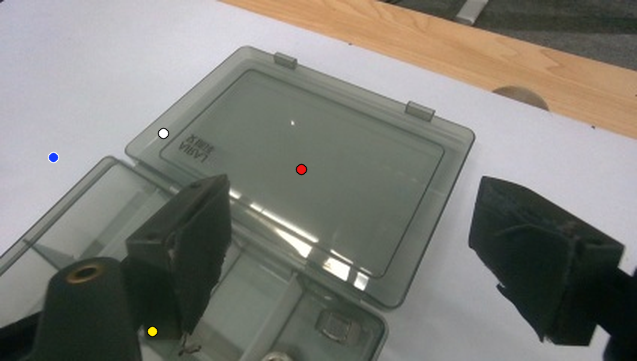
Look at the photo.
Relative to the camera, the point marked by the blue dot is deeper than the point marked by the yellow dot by 195mm.
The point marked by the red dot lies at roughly 230mm from the camera.
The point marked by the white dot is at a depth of 234mm.
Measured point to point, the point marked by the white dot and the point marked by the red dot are 103mm apart.
